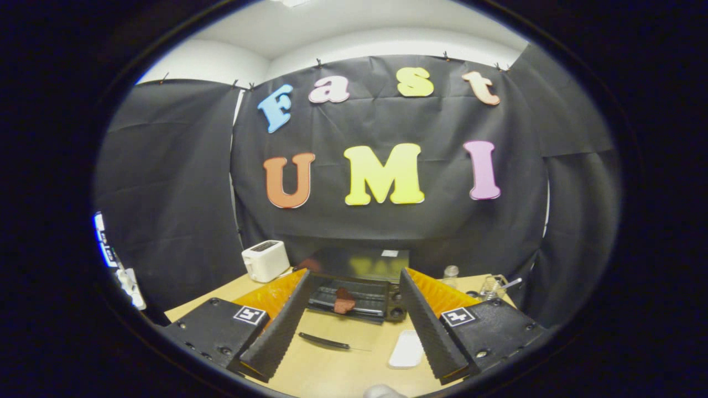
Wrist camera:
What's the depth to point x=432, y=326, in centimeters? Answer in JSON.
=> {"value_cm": 6}
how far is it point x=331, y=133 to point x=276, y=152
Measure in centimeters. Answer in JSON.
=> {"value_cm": 35}
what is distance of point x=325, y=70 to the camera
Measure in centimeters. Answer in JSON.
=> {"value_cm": 82}
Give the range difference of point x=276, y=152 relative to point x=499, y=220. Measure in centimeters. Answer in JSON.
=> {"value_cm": 28}
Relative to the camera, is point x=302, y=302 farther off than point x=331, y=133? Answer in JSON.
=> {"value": false}
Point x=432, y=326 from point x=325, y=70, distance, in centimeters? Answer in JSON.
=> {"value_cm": 131}
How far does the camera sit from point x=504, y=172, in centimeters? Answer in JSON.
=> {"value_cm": 61}
